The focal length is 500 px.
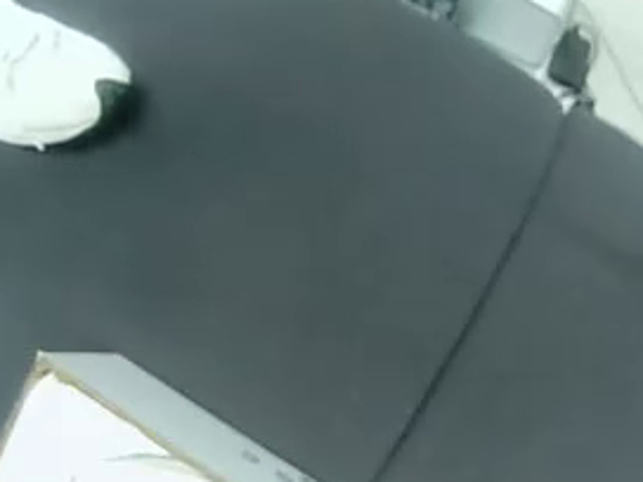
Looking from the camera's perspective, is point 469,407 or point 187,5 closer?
point 469,407

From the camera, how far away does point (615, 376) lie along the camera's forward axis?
0.319 meters

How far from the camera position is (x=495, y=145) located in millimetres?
367

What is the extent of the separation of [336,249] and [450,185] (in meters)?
0.097

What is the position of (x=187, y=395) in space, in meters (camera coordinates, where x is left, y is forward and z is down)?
(0.096, 0.336, 0.109)

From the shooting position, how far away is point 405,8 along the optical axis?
404 millimetres

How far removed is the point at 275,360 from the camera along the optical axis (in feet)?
1.109

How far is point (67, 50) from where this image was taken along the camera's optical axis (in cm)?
34.1

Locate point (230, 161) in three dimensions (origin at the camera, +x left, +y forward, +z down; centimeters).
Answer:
(6.7, 37.7, -6.2)

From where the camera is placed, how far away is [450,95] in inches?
14.95

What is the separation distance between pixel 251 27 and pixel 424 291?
0.265m

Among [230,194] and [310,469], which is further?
[230,194]

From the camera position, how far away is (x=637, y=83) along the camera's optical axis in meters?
1.201

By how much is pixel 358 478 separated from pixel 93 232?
0.278 meters

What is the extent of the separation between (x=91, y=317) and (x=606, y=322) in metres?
0.394

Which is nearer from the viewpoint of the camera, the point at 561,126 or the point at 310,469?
the point at 310,469

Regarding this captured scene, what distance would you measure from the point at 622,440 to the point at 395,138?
28.3 centimetres

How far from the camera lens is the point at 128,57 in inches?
16.27

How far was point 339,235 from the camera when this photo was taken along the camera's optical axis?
14.04 inches

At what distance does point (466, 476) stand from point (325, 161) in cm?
24.7

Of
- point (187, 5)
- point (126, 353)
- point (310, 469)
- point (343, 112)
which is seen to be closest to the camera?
point (310, 469)

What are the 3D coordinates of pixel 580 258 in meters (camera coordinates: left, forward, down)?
(-0.194, 0.342, 0.002)

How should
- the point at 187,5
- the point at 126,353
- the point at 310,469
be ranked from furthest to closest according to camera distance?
the point at 187,5 > the point at 126,353 > the point at 310,469
